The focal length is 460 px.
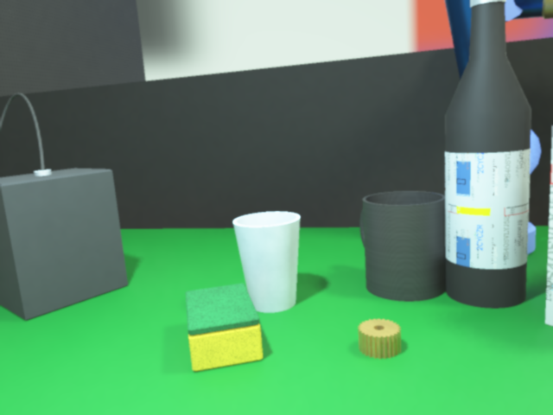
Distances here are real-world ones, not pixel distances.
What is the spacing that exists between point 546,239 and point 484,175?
311 mm

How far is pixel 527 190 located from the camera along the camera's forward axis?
0.435 m

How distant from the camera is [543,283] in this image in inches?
19.62

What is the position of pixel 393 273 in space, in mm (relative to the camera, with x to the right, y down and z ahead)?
(121, 68, 476)

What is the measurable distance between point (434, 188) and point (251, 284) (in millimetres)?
535

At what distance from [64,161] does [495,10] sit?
977 millimetres

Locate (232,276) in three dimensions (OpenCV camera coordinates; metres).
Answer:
(-0.056, 0.089, 0.596)

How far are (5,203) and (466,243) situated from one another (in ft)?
1.526

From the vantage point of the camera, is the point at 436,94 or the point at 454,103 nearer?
the point at 454,103

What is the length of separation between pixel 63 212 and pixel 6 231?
0.059m

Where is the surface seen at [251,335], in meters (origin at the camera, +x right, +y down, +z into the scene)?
(-0.021, 0.103, 0.373)

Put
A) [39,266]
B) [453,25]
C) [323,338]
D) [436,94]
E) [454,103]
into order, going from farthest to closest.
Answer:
[436,94], [453,25], [39,266], [454,103], [323,338]

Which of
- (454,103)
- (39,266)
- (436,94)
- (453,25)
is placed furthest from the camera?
(436,94)

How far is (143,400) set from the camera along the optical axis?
33.6 cm

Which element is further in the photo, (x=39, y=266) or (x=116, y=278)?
(x=116, y=278)

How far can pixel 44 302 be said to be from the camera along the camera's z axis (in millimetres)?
511

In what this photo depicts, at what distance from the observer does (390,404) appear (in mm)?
311

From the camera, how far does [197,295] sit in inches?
17.06

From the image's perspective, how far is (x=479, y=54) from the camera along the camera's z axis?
1.401ft

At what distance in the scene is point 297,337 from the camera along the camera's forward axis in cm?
41.6

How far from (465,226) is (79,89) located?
91.4cm

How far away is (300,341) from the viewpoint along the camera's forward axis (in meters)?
0.407
